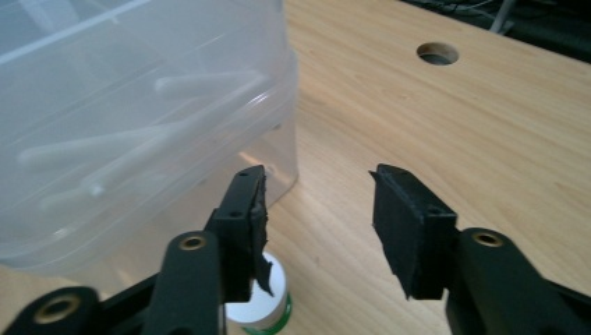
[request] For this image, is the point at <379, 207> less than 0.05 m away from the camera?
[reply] No.
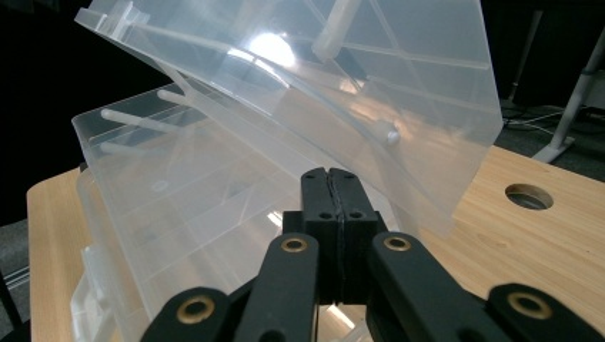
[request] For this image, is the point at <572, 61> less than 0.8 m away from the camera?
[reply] No.
